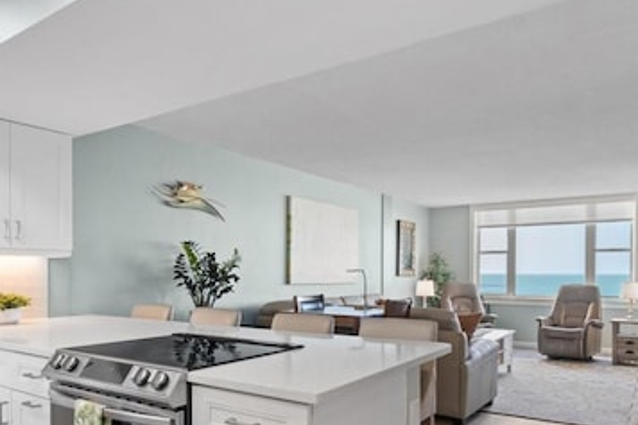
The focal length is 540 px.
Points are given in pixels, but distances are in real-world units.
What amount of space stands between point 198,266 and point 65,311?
3.84 feet

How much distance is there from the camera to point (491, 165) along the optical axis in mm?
6109

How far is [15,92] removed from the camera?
2.96 m

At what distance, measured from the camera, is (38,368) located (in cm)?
233

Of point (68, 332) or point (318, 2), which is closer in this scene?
point (318, 2)

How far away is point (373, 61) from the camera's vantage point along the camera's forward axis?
325 cm

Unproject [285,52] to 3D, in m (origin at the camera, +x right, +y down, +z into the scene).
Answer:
(-0.15, -0.70, 2.52)

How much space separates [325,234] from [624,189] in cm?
436

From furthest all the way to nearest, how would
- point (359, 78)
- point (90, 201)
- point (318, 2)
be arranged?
point (90, 201) → point (359, 78) → point (318, 2)

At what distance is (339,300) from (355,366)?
5394 mm

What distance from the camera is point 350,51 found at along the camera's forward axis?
8.19ft

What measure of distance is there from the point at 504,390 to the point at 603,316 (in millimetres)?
3701

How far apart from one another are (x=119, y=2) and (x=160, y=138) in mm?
2866

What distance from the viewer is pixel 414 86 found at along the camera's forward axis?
3651 millimetres

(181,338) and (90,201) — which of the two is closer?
(181,338)

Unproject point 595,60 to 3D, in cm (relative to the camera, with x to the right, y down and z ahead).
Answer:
(159, -85, 317)

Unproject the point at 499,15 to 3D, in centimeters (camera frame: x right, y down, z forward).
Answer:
(70, -75, 217)

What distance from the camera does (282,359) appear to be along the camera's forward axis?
1.99 m

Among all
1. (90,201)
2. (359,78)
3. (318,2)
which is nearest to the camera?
(318,2)

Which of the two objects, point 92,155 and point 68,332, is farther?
point 92,155

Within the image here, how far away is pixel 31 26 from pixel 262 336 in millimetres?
1642

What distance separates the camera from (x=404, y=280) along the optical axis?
29.7 feet

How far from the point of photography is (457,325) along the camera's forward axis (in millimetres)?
4030
